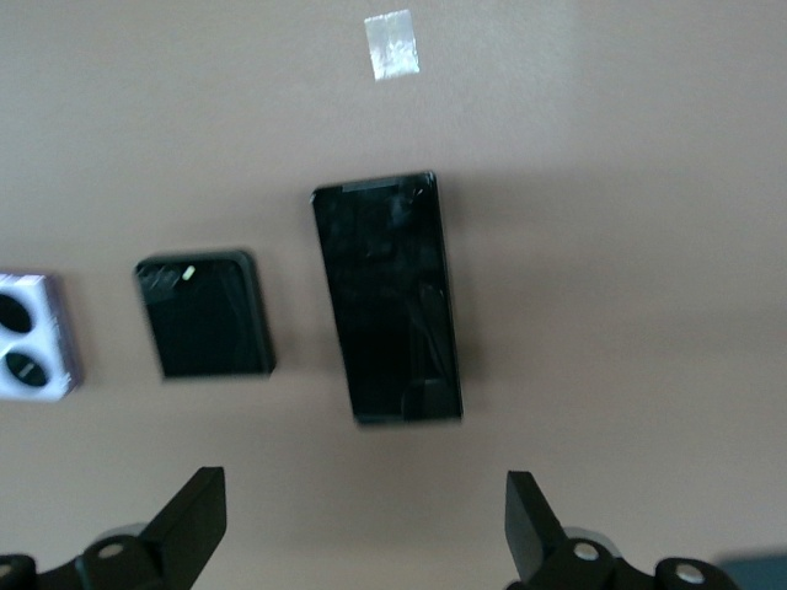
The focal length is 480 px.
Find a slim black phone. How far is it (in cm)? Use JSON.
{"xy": [378, 226], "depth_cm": 26.7}
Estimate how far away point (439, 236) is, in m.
0.27
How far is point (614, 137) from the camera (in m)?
0.25
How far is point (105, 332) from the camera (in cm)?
32.3
